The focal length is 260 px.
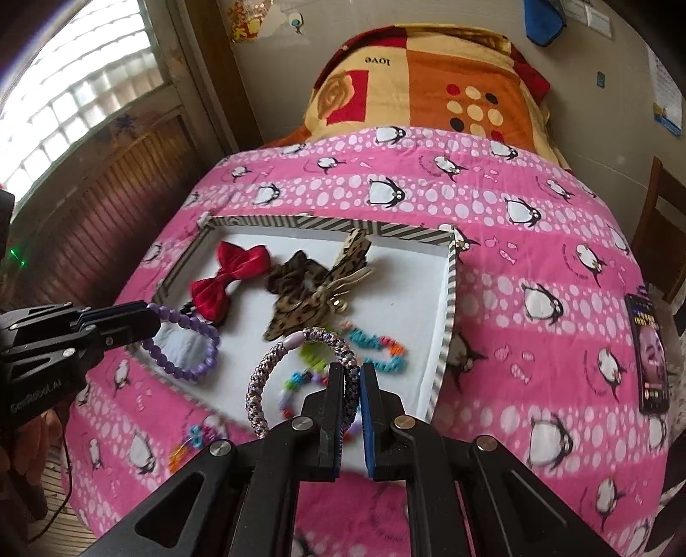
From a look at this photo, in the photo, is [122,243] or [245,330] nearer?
[245,330]

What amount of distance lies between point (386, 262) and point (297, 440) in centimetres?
23.2

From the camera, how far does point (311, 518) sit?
0.510 feet

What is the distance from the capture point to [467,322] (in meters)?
0.229

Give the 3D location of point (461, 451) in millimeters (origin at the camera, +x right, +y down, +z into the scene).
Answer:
(37, 47, 69)

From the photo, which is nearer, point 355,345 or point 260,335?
point 355,345

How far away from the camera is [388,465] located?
2.55 inches

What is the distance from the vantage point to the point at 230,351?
0.249 m

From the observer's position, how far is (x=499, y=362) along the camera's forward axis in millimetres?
203

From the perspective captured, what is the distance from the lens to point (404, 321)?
23.9 centimetres

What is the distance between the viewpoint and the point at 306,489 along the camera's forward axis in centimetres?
17.0

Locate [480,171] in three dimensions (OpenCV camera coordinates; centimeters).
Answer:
(20.2, -19.9, 32.3)

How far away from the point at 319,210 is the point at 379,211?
0.275 feet

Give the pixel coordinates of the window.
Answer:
(72, 107)

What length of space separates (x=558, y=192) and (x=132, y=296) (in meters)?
0.693

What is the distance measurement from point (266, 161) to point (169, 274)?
0.996 feet

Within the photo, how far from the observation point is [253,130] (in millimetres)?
683

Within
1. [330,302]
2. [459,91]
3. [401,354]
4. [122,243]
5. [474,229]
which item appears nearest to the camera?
[401,354]
